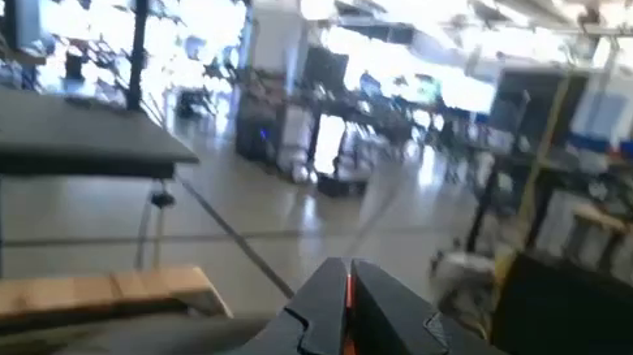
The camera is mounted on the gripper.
- camera-to-spot at pixel (x=278, y=294) distance: 2.3 m.
- camera-to-spot at pixel (x=508, y=135) distance: 2.5 m.
- camera-to-spot at pixel (x=43, y=74) distance: 3.5 m.
- camera-to-spot at pixel (x=403, y=66) distance: 4.6 m.
- camera-to-spot at pixel (x=431, y=200) distance: 4.9 m.
- the spot at pixel (x=508, y=135) to the spot at pixel (x=43, y=74) straight line: 3.6 m.
- point-to-point distance the spot at pixel (x=431, y=200)–the spot at pixel (x=278, y=294): 3.0 m.
